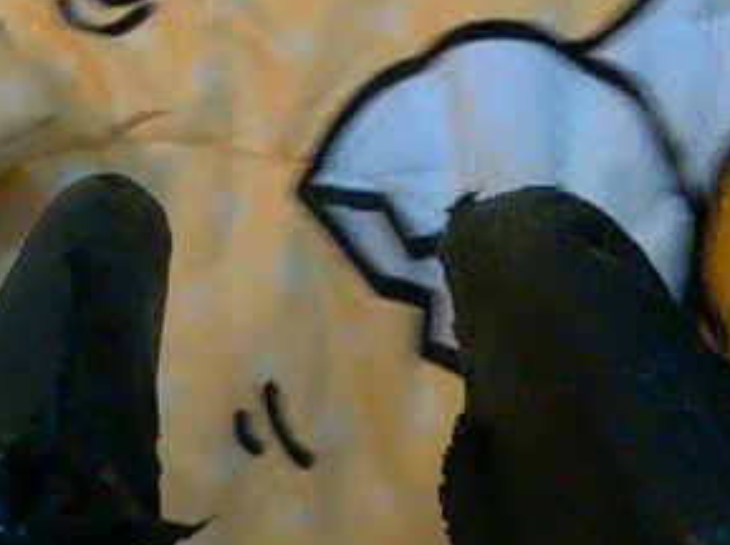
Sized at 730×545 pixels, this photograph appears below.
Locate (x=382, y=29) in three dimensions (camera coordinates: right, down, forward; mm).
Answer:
(5, -71, 294)

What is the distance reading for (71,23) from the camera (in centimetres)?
30.3

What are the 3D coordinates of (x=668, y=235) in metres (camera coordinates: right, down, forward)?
(0.078, -0.010, 0.279)

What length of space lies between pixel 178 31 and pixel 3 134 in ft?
0.249

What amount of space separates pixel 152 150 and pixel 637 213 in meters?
0.132

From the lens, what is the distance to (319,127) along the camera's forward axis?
0.284 meters

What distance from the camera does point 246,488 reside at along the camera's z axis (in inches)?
10.79

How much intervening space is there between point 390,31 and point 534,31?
0.041 metres

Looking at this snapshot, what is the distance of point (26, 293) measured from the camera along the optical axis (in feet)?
0.251

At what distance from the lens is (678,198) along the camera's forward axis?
0.280 metres

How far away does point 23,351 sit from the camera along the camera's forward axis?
7.0 cm

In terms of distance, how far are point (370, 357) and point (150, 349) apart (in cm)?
19.5

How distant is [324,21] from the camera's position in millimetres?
296

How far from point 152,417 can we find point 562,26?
0.788 feet

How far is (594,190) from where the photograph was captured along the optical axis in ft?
0.913

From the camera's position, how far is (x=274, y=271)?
0.899ft

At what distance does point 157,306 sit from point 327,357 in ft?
0.615

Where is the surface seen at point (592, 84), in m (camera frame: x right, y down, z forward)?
(0.062, -0.052, 0.285)
